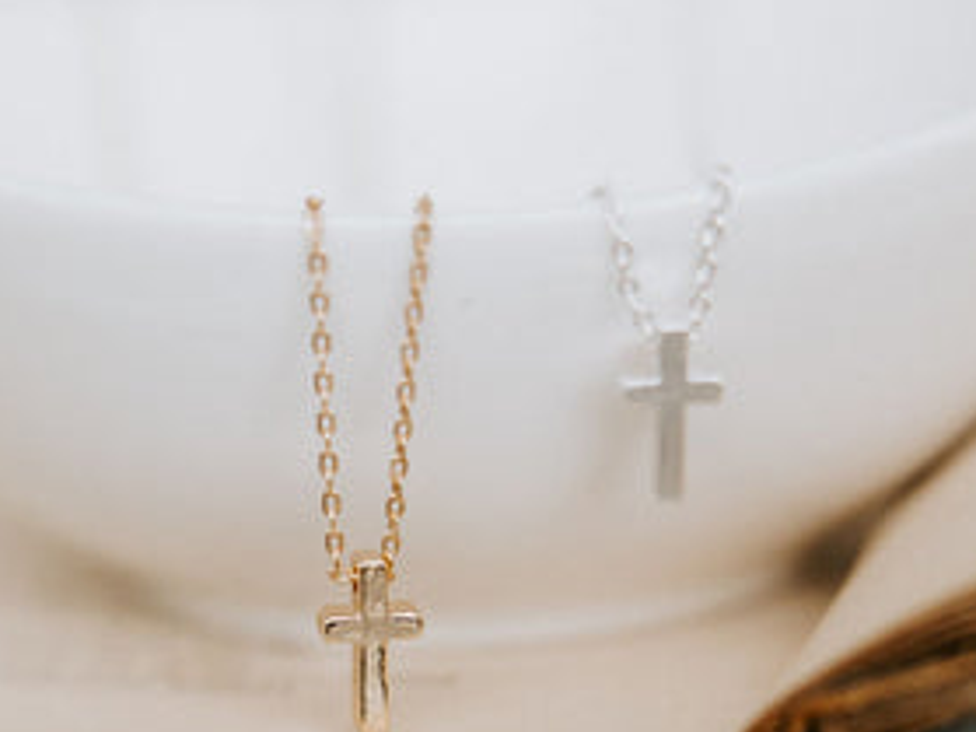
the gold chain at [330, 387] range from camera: 11 inches.
